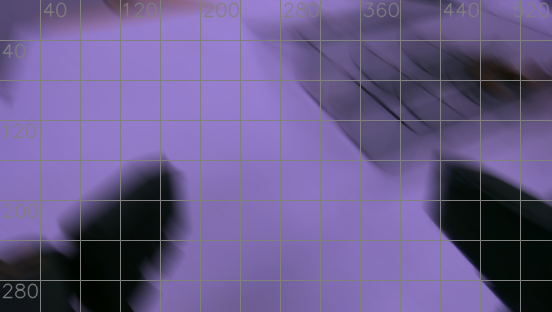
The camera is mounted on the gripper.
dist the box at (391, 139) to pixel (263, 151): 3.3 inches.
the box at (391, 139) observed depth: 6.8 inches.
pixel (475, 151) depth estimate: 7.8 inches.
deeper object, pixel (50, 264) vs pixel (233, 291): Pixel (233, 291).
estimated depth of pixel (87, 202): 6.9 inches.
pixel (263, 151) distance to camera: 8.0 inches.
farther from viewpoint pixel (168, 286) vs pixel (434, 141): Pixel (434, 141).
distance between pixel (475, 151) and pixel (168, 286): 8.5 inches.
